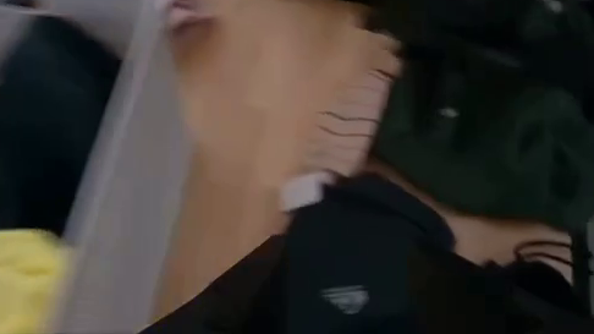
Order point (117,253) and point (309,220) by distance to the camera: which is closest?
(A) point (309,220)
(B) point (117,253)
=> (B) point (117,253)
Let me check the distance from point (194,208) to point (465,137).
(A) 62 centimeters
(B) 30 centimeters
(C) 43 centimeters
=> (B) 30 centimeters
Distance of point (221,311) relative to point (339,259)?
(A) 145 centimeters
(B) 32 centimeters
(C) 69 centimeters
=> (B) 32 centimeters
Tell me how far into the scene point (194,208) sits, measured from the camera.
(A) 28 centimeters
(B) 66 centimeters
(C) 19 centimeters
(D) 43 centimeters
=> (D) 43 centimeters
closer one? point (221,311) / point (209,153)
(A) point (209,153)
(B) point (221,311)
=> (B) point (221,311)
